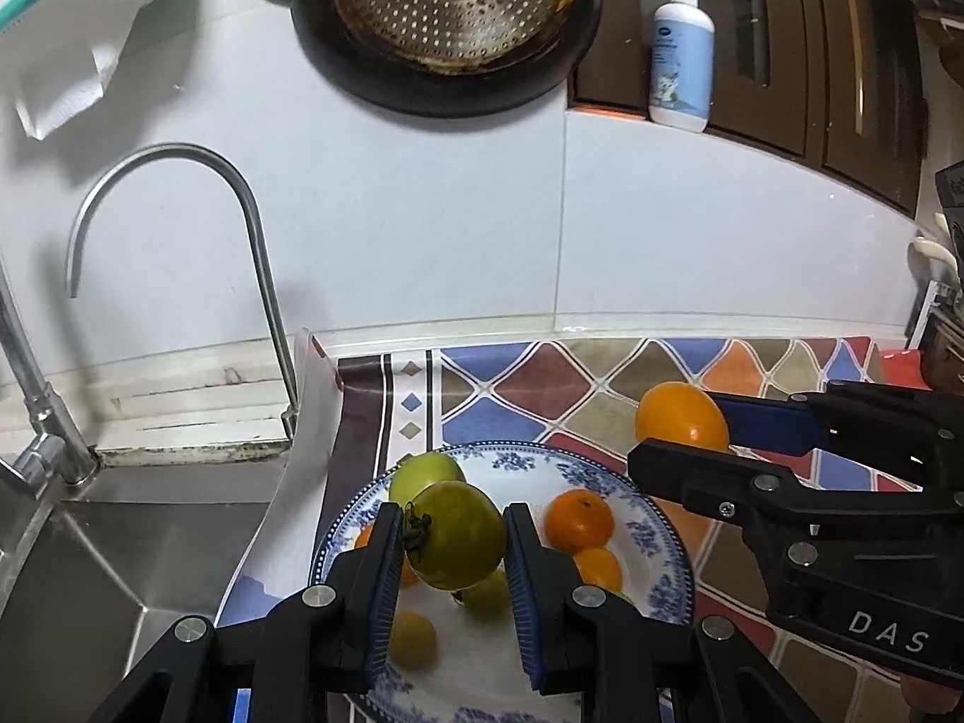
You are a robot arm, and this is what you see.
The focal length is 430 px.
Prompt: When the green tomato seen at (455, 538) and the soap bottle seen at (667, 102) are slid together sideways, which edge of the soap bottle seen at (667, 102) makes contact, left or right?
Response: left

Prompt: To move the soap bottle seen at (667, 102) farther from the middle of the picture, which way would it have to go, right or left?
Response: right

